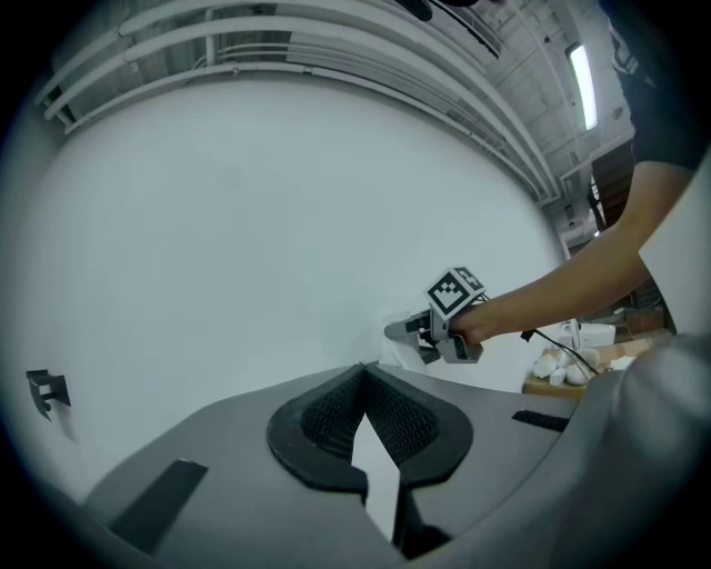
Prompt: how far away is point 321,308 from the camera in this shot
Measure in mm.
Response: It's roughly 352 millimeters from the lens.

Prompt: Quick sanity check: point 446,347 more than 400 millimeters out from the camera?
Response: no

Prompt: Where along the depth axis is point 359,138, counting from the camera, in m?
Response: I'd estimate 0.554 meters.

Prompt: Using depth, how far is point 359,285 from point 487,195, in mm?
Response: I get 1154 millimeters.

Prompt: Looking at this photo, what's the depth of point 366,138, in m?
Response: Looks like 0.570 meters.

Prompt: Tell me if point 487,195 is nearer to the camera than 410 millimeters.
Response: no

